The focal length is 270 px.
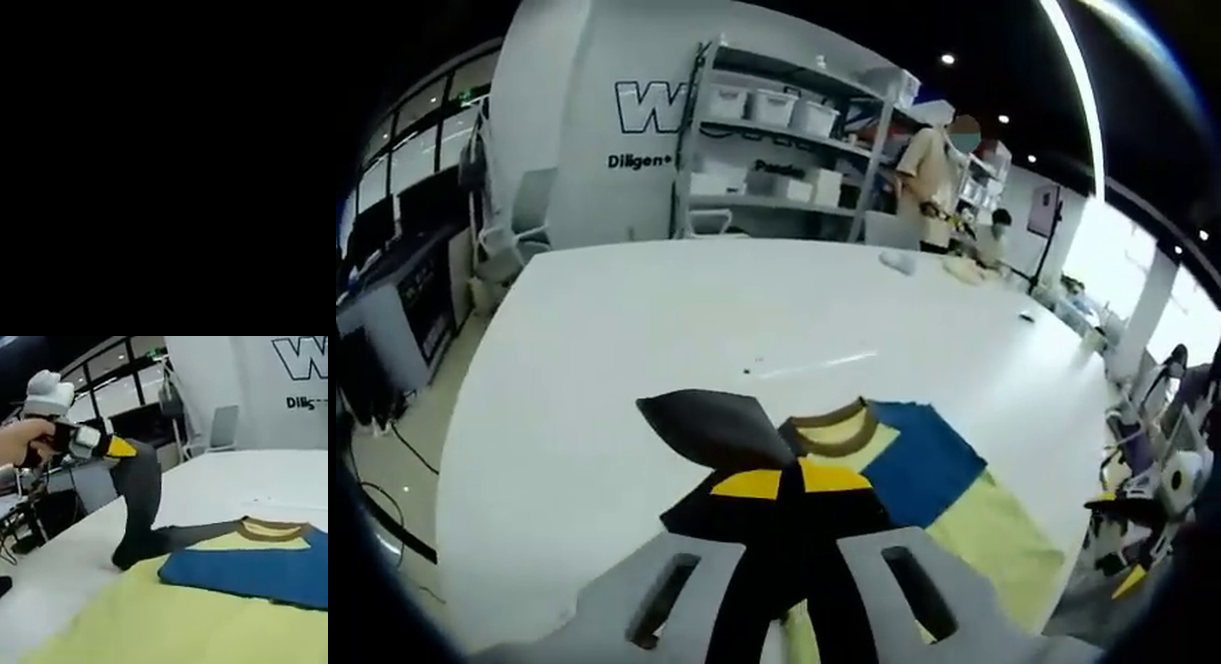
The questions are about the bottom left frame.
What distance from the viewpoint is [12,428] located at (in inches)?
12.38

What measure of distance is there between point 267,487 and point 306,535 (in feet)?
0.934

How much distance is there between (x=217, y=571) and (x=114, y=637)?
0.167m

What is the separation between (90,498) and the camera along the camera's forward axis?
2.511 m

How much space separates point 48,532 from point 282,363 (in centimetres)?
295.5

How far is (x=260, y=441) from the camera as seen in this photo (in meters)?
2.650

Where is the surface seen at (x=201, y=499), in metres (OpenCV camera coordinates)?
(0.095, -0.002, 0.683)

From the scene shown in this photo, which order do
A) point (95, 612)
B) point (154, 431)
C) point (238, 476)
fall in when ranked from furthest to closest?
point (154, 431) > point (238, 476) > point (95, 612)

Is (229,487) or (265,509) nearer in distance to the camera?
(265,509)

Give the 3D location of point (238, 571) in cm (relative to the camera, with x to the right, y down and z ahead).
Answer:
(10.3, 9.6, 35.1)

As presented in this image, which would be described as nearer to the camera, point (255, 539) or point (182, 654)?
point (182, 654)

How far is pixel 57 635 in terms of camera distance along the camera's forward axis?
0.318 meters

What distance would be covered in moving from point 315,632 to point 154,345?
3.974 meters

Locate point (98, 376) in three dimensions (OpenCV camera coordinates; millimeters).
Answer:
(-1099, -2115, 4123)

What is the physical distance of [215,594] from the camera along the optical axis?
0.321m

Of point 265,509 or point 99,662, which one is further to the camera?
point 265,509

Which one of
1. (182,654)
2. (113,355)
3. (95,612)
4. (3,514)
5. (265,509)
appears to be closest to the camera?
(182,654)

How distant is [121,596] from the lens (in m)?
0.367

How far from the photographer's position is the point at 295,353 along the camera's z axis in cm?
212.1

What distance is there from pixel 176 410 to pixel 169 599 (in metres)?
2.534

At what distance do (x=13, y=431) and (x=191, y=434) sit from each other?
253.5cm

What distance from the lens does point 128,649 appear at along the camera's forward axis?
268 mm

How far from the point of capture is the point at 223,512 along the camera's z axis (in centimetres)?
57.0
